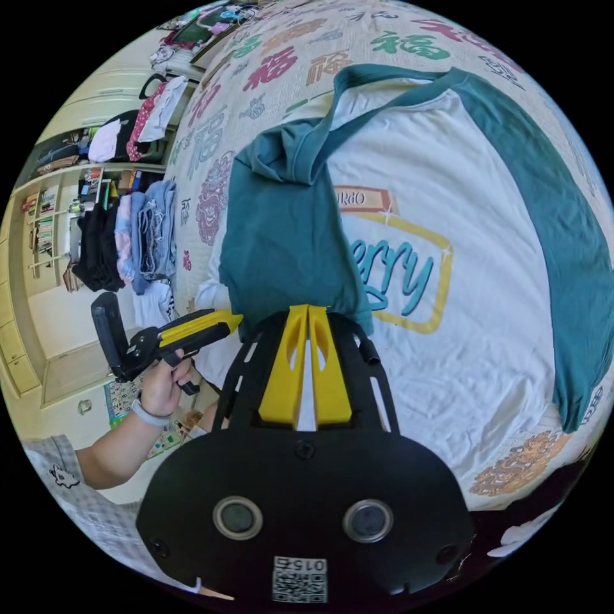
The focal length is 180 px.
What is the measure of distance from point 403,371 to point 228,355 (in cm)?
29.6

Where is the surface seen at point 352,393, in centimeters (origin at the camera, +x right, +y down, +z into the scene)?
(1.7, 3.2, 6.7)

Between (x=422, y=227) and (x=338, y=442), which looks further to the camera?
(x=422, y=227)

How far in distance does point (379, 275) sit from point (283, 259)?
104 millimetres

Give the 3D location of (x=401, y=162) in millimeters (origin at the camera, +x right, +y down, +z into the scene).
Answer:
(80, -129, 111)

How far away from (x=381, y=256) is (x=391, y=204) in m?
0.046

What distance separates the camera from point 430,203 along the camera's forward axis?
0.361 feet

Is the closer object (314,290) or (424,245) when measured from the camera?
(424,245)

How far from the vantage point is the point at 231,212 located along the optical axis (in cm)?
21.7

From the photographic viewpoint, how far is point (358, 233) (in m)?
0.146

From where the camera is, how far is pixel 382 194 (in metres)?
0.127

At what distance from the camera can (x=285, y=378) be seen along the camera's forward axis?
7.3 centimetres

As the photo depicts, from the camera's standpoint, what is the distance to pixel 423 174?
0.105 meters

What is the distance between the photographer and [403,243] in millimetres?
129

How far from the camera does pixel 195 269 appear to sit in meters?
0.338

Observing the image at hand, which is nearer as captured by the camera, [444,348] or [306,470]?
[306,470]

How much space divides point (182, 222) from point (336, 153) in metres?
0.399

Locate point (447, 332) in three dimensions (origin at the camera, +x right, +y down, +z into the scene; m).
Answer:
(0.119, 0.017, 0.127)

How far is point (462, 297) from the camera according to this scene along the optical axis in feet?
0.378

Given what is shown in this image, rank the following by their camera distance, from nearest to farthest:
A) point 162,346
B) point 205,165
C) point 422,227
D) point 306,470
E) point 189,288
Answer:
point 306,470 < point 422,227 < point 162,346 < point 205,165 < point 189,288

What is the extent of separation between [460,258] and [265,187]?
21.6 cm

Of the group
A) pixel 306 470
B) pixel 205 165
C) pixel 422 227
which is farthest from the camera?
pixel 205 165

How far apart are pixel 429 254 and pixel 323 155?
0.136 m
